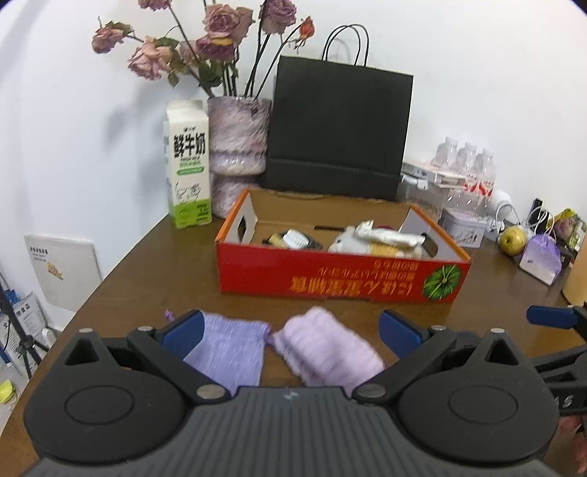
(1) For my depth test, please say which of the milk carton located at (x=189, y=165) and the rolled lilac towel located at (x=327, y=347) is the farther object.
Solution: The milk carton.
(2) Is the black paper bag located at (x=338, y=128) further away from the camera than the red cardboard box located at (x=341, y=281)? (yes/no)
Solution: Yes.
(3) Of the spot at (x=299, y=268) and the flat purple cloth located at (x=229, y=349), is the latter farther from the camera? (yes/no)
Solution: No.
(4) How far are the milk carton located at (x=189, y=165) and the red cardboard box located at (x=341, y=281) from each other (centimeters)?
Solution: ~32.0cm.
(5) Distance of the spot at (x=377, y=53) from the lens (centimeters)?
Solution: ~46.8cm.
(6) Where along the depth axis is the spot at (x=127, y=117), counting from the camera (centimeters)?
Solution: ~53.0cm.
